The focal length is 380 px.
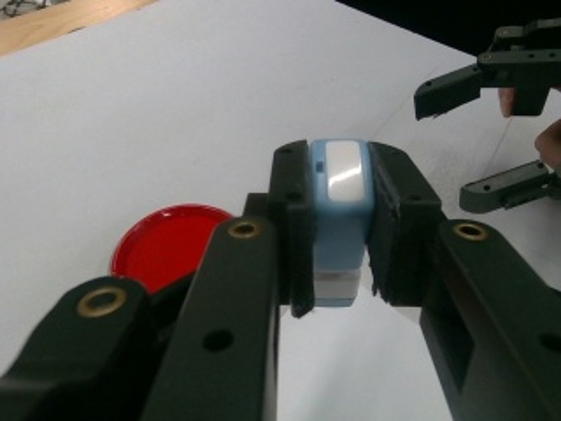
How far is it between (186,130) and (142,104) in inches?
1.88

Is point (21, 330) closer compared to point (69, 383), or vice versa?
point (69, 383)

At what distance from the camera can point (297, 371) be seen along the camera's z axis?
0.622 ft

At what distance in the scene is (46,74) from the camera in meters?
0.327

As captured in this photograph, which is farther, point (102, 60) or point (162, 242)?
point (102, 60)

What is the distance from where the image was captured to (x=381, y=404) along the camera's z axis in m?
0.182

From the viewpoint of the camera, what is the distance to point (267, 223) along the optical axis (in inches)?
3.27

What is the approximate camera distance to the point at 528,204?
27.8cm

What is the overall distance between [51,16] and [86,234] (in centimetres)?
32.0

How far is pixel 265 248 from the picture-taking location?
0.074m

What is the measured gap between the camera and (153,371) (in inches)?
2.58

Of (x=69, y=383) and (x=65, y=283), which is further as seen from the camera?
(x=65, y=283)

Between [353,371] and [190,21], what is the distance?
1.239 ft

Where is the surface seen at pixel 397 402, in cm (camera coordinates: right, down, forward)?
(5.8, 9.5, 18.3)

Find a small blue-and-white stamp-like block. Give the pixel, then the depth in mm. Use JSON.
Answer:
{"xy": [339, 218], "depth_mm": 100}

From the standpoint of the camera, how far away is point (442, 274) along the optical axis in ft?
0.241

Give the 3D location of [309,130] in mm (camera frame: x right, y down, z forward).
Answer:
(24, -65, 311)

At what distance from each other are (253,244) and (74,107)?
0.941 feet
